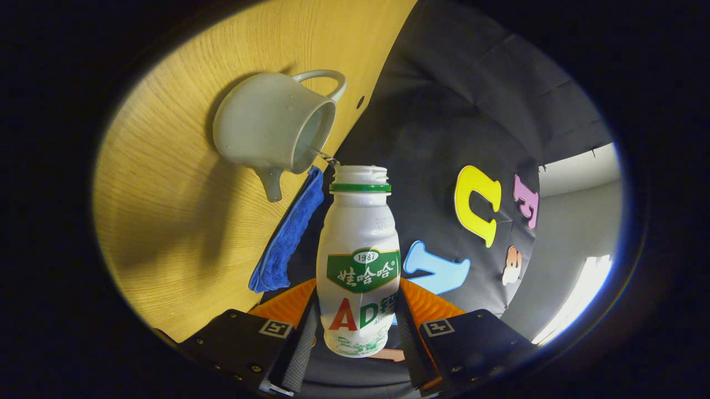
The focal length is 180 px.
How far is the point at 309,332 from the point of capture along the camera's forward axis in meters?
0.08

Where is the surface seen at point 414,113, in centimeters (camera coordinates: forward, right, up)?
(55.3, 21.5, 38.1)

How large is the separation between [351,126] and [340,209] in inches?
21.63

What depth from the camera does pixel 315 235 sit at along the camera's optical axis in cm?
50.7

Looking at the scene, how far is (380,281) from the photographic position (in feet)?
0.31

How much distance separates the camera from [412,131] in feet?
1.88

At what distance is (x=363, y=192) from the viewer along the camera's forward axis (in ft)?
0.32

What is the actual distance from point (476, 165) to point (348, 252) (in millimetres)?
749

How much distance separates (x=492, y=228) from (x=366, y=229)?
746 millimetres

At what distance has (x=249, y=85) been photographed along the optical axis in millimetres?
63

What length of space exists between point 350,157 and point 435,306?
0.57m

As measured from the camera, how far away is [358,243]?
93mm

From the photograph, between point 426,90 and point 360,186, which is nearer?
point 360,186

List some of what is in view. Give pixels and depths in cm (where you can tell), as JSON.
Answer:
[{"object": "wooden table", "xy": [167, 221]}, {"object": "open white teapot", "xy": [275, 130], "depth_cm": 7.4}, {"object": "blue cloth", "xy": [288, 238], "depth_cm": 37.8}, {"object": "white water bottle", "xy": [360, 266]}]

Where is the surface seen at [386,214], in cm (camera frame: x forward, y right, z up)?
(10.4, 1.8, -0.7)

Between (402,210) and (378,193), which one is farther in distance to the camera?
(402,210)

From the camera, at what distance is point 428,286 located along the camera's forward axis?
48.8 cm

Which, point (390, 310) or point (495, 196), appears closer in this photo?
point (390, 310)
